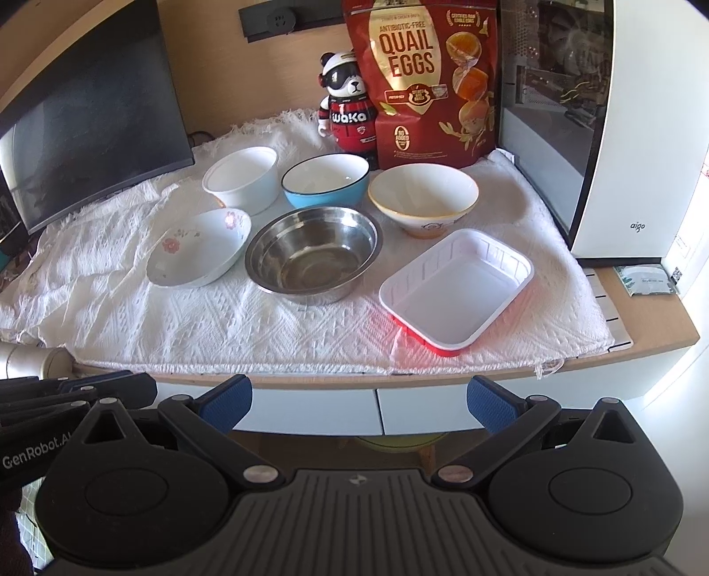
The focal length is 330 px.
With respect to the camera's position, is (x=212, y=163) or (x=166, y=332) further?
(x=212, y=163)

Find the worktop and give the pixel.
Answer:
(656, 332)

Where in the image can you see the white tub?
(243, 176)

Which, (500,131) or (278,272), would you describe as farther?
(500,131)

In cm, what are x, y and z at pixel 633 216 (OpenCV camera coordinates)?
(35.4, -10.9, 30.4)

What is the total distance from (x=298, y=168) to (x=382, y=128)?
172 mm

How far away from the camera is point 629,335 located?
0.300 meters

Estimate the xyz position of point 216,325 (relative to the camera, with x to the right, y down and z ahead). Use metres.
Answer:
(-0.180, 0.031, 0.392)

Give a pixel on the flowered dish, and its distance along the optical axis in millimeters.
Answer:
(198, 254), 496 millimeters

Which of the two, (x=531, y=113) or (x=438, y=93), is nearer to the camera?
(x=531, y=113)

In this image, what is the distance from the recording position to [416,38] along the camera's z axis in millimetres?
406

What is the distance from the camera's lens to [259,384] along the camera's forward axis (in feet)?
1.106

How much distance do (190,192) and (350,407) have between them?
1.738ft

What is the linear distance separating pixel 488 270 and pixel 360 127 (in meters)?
0.348

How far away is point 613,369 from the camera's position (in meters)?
0.297

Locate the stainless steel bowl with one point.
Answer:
(312, 254)

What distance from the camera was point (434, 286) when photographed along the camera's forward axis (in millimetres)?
387

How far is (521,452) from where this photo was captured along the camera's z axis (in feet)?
0.209

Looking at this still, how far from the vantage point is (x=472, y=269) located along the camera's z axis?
1.305 feet

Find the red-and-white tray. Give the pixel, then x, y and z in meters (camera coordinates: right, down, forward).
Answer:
(456, 287), at (0.117, -0.016, 0.382)

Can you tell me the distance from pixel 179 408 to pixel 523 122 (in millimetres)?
604

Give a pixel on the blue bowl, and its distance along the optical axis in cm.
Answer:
(325,178), 52.9 cm

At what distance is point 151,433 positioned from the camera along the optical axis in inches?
2.89
